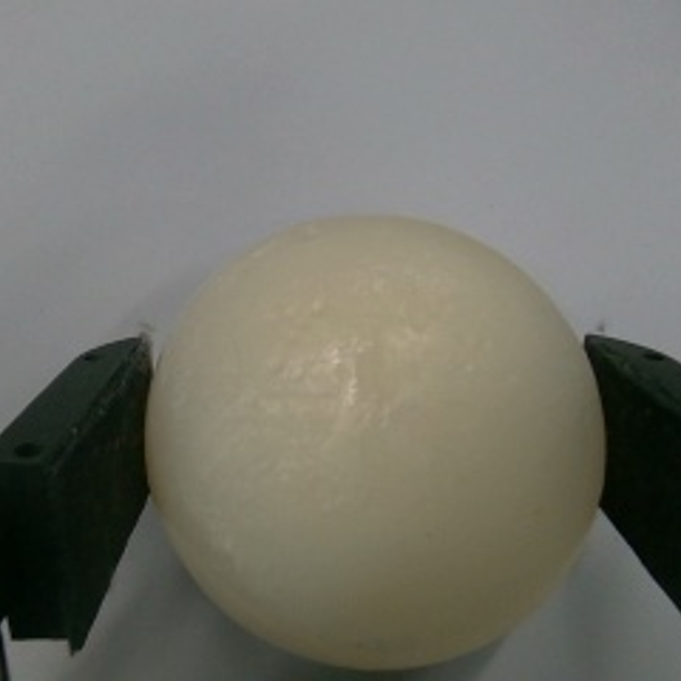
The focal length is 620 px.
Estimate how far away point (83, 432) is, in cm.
7.1
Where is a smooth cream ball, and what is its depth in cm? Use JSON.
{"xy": [378, 444], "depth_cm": 7.1}
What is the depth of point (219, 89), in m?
0.15
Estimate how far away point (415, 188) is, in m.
0.14
